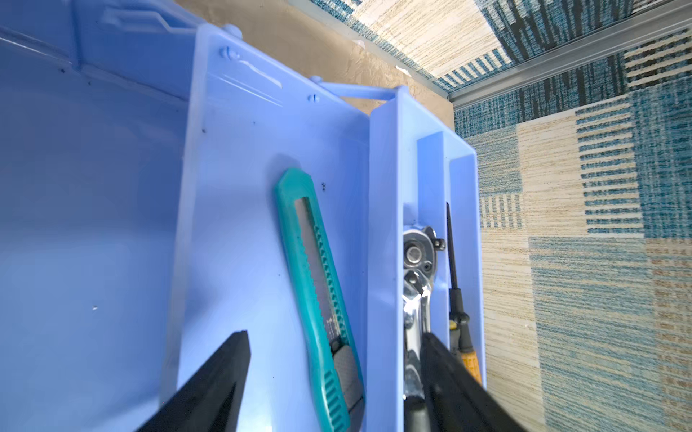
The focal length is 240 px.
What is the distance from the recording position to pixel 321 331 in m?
0.135

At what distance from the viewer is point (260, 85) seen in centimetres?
12.2

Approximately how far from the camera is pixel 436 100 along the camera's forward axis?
1.522ft

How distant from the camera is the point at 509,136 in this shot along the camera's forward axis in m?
0.502

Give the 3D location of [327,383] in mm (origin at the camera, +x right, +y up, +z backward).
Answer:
(-3, -92, -136)

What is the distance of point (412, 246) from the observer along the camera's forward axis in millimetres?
139

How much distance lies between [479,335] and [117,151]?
27.1cm

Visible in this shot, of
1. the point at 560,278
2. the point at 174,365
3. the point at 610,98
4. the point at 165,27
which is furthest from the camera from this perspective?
the point at 560,278

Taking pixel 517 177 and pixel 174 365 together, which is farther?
pixel 517 177

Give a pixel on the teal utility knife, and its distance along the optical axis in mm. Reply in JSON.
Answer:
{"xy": [318, 284], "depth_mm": 138}

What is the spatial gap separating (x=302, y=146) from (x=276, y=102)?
0.027 metres

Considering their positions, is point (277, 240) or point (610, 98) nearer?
point (277, 240)

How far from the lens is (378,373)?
0.122m

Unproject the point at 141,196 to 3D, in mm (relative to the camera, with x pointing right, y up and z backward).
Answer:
(-120, 7, -152)

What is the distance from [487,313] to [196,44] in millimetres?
663

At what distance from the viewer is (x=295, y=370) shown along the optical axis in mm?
135

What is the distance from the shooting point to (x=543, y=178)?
0.464 m

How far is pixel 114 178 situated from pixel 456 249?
0.775ft
